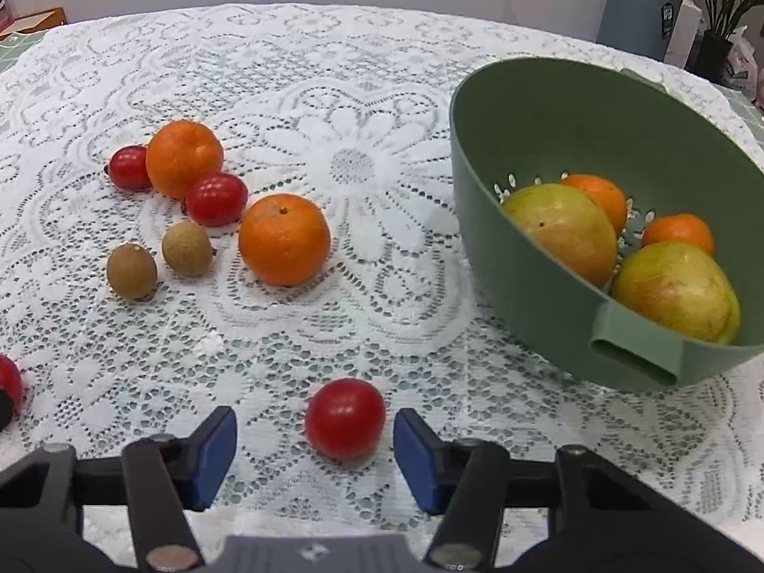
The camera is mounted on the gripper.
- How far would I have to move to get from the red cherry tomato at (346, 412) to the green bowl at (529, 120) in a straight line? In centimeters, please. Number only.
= 20.4
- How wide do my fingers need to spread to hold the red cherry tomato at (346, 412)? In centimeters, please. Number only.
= 3.0
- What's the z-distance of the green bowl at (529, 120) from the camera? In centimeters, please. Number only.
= 25.4
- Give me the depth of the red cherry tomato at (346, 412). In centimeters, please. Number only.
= 17.7
